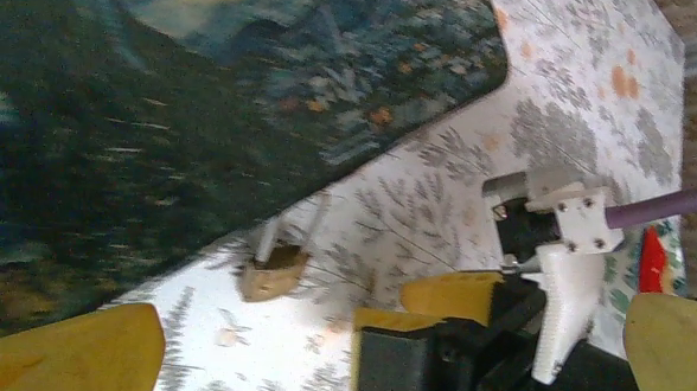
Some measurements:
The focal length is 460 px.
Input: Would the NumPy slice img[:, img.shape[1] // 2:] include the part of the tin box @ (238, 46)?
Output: no
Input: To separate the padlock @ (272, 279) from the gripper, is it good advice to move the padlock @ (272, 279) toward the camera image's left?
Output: yes
